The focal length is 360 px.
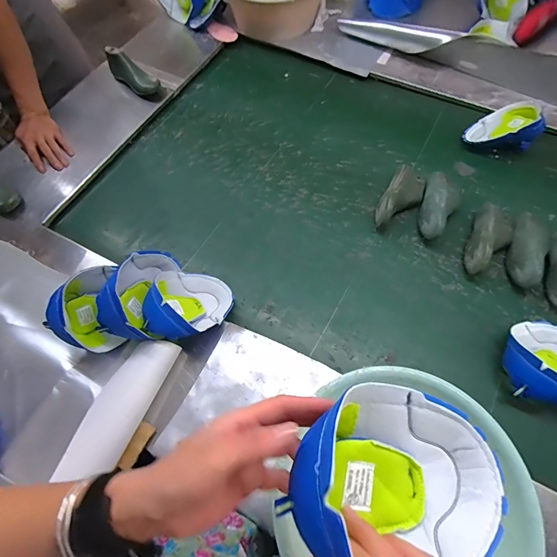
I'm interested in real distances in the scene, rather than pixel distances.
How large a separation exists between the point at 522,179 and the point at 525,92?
252 mm

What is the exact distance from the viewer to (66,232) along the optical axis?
2.511ft

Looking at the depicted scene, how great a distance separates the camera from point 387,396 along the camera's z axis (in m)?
0.291

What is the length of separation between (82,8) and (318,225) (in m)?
2.441

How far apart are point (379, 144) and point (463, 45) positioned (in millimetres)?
316

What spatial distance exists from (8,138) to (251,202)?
609mm

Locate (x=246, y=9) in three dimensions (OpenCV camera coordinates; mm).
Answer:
(-90, -754, 1006)

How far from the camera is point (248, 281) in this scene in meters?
0.718

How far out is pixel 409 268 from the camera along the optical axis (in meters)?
0.720

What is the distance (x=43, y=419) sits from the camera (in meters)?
0.570

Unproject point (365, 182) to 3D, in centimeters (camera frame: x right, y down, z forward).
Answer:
(20.0, -22.1, 82.3)

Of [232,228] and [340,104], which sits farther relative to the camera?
[340,104]

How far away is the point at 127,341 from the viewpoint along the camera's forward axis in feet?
2.082

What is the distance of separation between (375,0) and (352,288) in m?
0.910

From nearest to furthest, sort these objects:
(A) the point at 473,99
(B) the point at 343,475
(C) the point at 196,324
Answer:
(B) the point at 343,475 → (C) the point at 196,324 → (A) the point at 473,99

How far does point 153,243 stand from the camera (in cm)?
74.3

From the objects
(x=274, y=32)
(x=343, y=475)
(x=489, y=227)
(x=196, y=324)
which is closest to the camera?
(x=343, y=475)

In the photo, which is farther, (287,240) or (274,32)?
(274,32)

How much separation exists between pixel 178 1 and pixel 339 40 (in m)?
0.493

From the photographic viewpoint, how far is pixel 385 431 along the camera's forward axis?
301 millimetres

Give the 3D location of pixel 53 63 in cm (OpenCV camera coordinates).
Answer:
(-63.8, -60.9, 102.0)

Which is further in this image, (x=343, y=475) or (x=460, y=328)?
(x=460, y=328)

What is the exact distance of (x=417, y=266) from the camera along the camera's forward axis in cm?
72.5
